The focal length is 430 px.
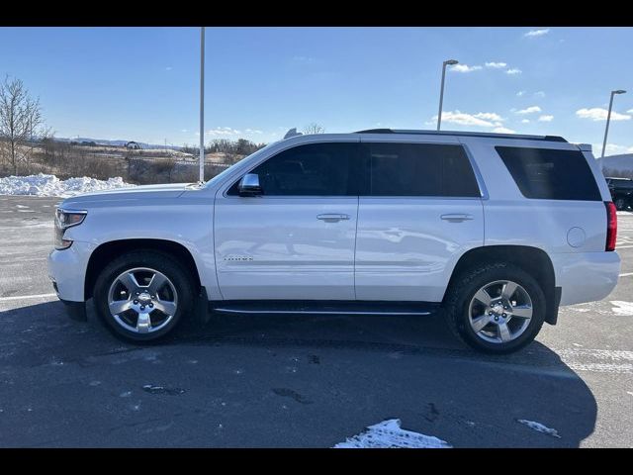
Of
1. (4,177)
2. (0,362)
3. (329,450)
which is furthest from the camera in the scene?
(4,177)

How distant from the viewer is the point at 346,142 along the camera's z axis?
159 inches

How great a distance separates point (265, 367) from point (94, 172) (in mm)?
25634

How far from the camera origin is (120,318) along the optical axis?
13.0 feet

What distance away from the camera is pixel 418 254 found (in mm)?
3893

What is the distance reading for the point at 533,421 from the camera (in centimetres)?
302

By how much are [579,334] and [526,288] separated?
1307 mm

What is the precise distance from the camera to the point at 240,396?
10.5 ft

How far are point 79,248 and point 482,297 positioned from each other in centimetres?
367

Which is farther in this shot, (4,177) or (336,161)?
(4,177)

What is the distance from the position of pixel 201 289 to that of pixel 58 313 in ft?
6.30

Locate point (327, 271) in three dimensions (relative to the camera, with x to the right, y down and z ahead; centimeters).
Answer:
(10, 31, 391)

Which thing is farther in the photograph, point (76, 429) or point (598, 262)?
point (598, 262)

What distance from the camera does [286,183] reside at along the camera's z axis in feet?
13.0

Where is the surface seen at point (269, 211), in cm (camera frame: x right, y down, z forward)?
(-42, -23, 384)

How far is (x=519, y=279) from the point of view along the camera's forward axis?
12.9 feet

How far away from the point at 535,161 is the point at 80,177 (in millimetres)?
23886

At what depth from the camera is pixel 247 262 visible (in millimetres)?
3885

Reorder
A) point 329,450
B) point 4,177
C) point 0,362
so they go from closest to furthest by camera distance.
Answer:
1. point 329,450
2. point 0,362
3. point 4,177

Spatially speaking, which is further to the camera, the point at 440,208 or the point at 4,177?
the point at 4,177

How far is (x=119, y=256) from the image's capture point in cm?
397

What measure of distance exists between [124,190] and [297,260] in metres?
1.89

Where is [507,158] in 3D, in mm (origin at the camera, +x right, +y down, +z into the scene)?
(1789, -735, 4035)
